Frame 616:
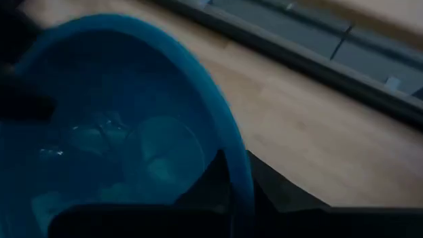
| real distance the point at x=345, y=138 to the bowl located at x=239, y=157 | 9 inches |
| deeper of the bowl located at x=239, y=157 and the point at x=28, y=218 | The point at x=28, y=218 |
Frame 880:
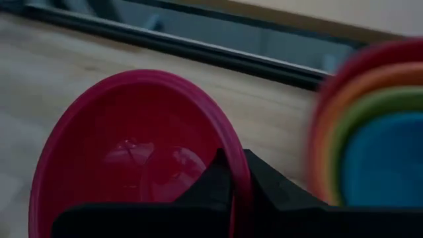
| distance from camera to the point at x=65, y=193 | 5 inches |
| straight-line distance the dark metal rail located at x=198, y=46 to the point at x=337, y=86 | 8 inches |
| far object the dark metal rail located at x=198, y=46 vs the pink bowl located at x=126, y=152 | The dark metal rail |
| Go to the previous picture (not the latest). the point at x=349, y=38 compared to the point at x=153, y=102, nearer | The point at x=153, y=102 |
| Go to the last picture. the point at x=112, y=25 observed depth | 15 inches |
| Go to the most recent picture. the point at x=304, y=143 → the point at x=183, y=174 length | 8 inches |
